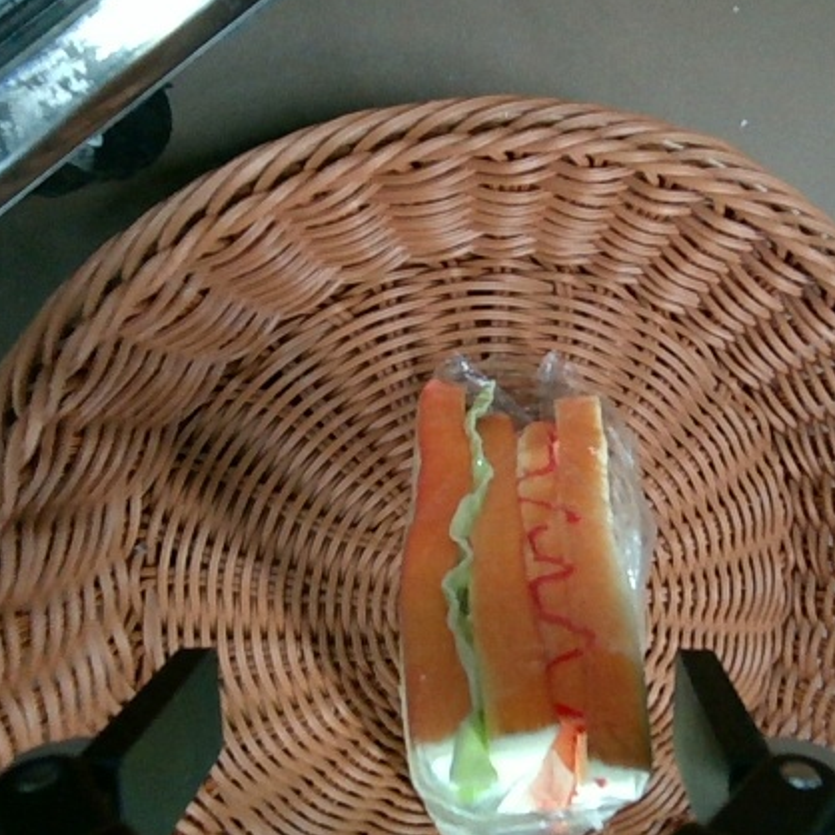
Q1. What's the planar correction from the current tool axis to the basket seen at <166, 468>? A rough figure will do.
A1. The alignment correction needed for the basket seen at <166, 468> in the gripper frame is 9 cm left and 3 cm up.

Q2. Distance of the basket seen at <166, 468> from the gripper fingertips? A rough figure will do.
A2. The basket seen at <166, 468> lies roughly 11 cm from the fingertips.

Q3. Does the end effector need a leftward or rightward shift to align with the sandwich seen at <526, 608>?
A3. To reach the sandwich seen at <526, 608>, the hand has to go right.

